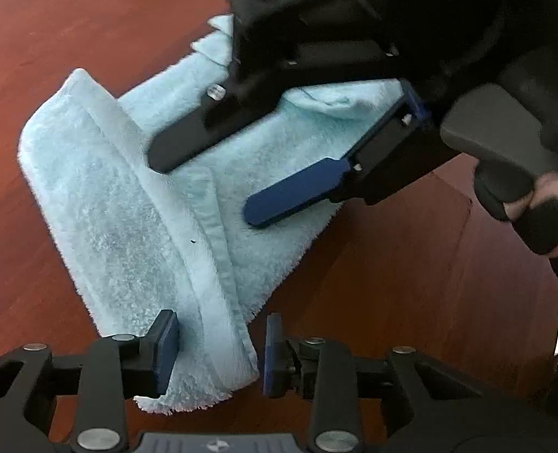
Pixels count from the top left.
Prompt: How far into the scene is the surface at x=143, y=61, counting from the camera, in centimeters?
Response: 27.4 centimeters

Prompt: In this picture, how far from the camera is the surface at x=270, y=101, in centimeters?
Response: 13.6 centimeters

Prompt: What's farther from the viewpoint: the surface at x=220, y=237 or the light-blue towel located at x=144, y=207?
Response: The surface at x=220, y=237

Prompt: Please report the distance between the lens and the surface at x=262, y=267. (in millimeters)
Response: 196 millimeters

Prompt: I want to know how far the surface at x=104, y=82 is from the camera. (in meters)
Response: 0.257 meters

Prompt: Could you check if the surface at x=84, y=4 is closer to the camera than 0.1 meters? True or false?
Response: False

